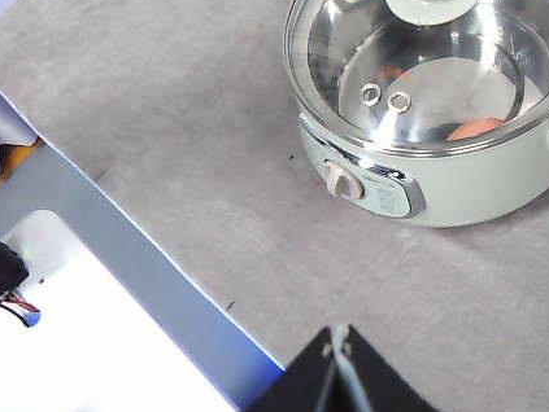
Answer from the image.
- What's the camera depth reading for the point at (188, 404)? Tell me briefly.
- The range from the camera to the point at (188, 404) is 19.7 in.
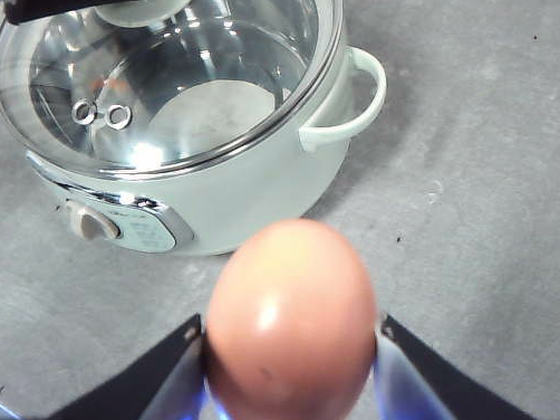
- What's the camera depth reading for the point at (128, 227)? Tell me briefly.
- The range from the camera to the point at (128, 227) is 13.3 in.
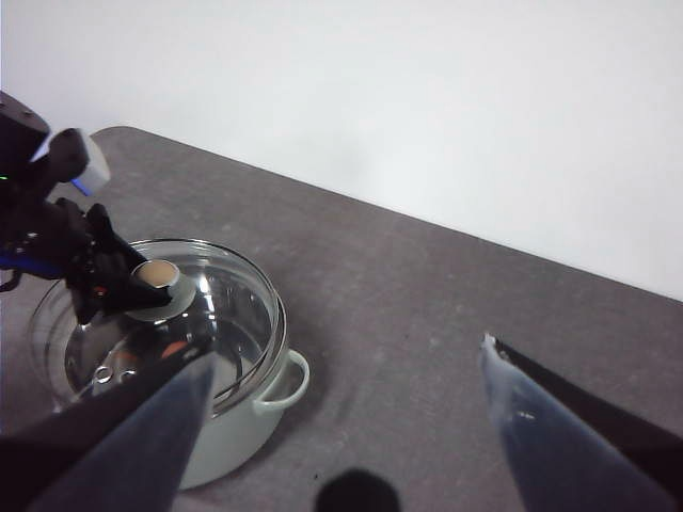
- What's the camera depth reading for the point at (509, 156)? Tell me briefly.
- The range from the camera to the point at (509, 156) is 30.3 in.
